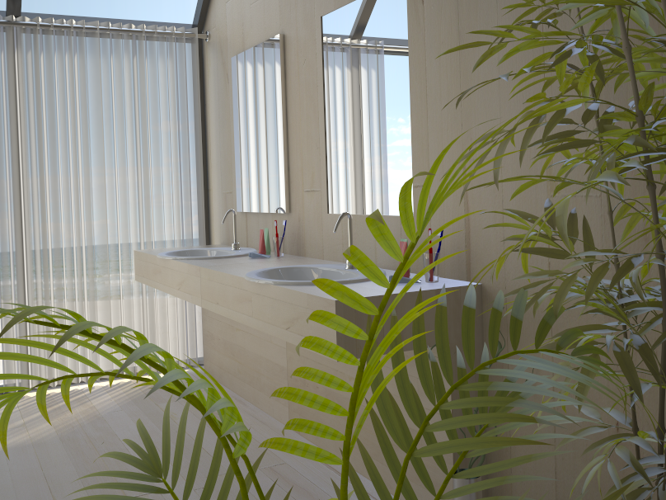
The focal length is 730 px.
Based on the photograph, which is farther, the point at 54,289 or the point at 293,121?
the point at 54,289

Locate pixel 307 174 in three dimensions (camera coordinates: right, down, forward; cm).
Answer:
(-12, -35, 336)

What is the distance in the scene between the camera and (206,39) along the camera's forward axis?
174 inches

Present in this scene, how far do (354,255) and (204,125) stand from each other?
4109mm

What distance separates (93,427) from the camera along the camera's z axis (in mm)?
3467

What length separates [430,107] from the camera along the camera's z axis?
2505mm

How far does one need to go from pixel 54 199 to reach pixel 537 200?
114 inches

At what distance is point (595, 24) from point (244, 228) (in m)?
3.04

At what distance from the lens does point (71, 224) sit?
4.08 metres

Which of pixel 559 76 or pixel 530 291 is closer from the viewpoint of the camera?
pixel 559 76

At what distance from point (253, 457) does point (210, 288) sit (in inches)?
28.1

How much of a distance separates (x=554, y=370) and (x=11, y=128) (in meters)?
3.77

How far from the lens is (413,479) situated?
2529 mm

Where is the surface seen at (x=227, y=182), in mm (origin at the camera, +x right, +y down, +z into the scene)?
(-628, -398, 4284)

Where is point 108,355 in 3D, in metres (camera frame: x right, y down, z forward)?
(-0.26, 0.12, 0.83)

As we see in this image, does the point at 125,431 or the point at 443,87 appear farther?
the point at 125,431

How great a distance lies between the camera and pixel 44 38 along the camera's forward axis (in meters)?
3.99

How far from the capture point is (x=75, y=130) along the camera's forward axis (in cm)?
405

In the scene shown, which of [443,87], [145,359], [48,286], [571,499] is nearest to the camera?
[145,359]

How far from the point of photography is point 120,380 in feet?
14.2

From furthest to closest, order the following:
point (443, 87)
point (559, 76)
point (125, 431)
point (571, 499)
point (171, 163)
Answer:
1. point (171, 163)
2. point (125, 431)
3. point (443, 87)
4. point (571, 499)
5. point (559, 76)

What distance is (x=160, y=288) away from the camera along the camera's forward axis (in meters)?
3.74

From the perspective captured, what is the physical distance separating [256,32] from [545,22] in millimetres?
2722
